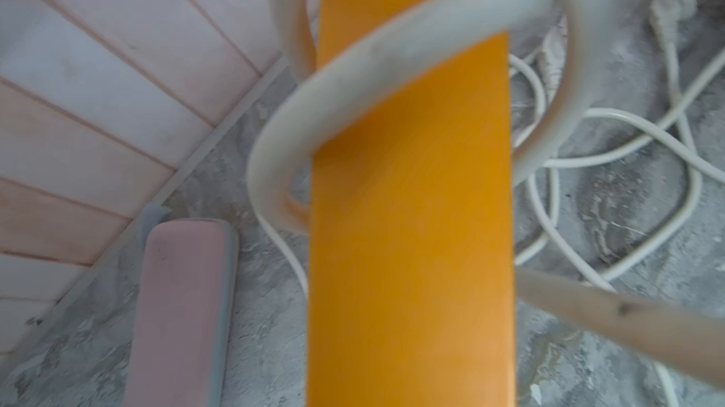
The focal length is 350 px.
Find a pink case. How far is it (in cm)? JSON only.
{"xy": [191, 252], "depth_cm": 29.1}
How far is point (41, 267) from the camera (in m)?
0.317
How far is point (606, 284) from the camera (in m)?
0.254
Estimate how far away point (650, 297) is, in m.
0.249
